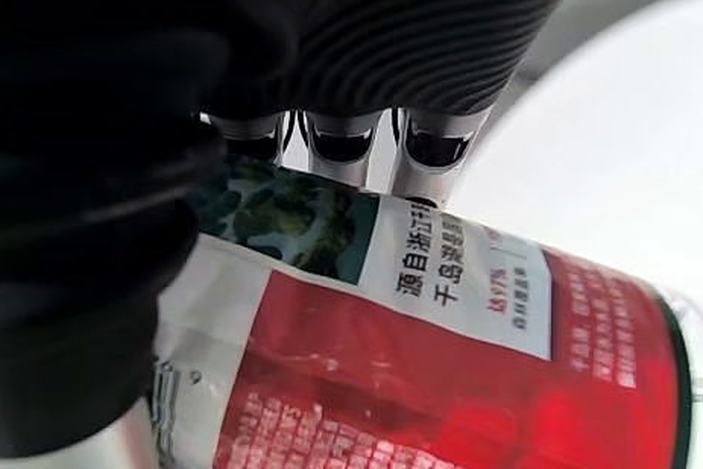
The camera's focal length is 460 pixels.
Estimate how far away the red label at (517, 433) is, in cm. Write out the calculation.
Real size ≈ 8.2 cm
Endpoints: (223, 430), (677, 435)
Size in pixels = √((677 − 223)² + (435 − 430)²) = 454 px
Depth = focal length × real size / size in pixels = 460 × 8.2 / 454 = 8.3 cm
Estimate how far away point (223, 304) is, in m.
0.089
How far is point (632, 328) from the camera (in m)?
0.093
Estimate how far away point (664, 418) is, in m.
0.082
